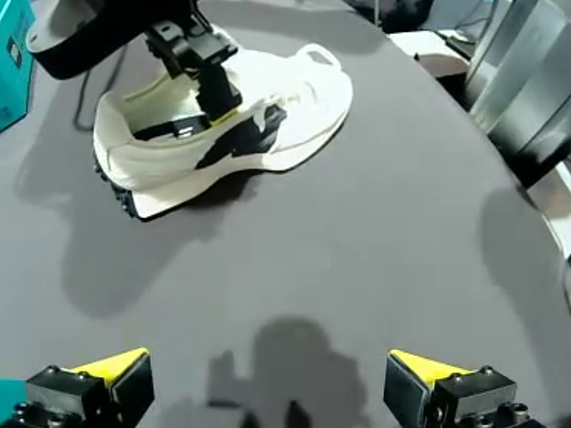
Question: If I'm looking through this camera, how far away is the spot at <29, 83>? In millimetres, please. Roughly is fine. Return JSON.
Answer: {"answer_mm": 407}

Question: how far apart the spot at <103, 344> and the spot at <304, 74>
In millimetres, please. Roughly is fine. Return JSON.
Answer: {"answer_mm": 336}

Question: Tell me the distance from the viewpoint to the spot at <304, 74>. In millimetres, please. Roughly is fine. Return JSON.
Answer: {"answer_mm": 320}

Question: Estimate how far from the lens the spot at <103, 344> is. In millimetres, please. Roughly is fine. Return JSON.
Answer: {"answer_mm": 253}

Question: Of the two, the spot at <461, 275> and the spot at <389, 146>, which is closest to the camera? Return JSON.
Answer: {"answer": "spot at <461, 275>"}

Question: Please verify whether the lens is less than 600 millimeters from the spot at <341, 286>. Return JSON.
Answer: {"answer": true}

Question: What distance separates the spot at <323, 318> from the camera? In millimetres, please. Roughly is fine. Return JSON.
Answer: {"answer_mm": 283}

